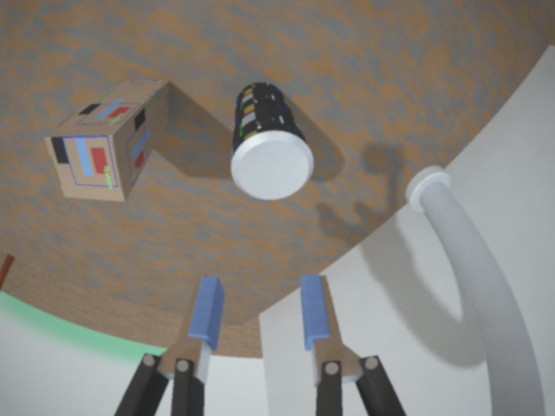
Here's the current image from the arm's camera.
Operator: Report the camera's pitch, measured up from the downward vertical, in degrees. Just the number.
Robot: 44
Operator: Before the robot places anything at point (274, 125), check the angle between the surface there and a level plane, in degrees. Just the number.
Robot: 90
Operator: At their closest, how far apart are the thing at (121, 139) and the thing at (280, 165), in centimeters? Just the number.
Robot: 7.5
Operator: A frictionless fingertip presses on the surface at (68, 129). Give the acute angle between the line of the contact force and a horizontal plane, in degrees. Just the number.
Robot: 0
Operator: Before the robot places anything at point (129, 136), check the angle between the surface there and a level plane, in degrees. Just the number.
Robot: 90
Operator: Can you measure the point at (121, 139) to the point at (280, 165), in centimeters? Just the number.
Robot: 10.5
